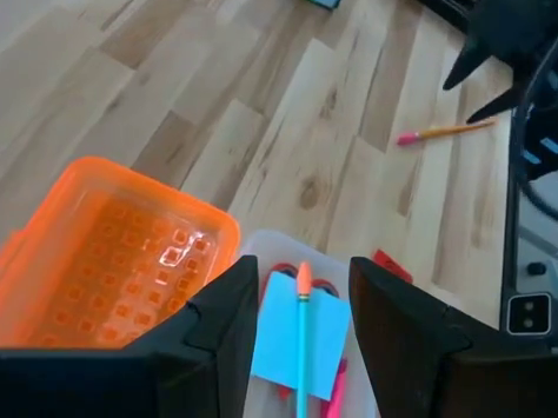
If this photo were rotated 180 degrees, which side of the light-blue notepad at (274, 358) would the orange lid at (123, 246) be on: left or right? right
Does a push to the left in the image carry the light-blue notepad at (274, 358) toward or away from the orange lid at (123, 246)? toward
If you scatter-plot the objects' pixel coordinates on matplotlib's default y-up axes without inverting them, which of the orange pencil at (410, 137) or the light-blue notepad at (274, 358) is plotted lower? the orange pencil
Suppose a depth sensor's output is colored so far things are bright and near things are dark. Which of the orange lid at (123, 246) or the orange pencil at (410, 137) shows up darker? the orange lid
